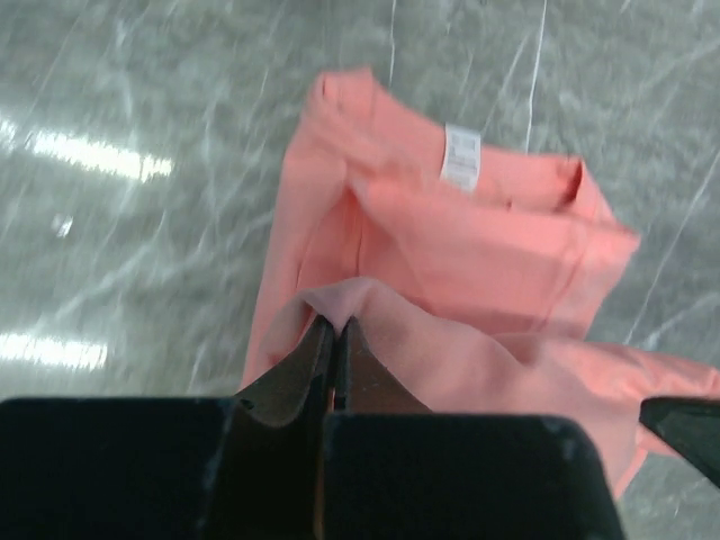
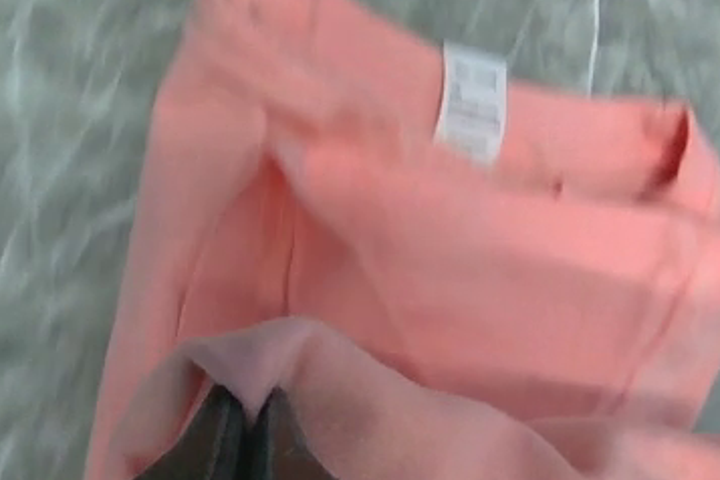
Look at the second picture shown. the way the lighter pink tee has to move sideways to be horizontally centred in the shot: left.
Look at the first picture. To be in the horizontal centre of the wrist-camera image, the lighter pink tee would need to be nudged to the left.
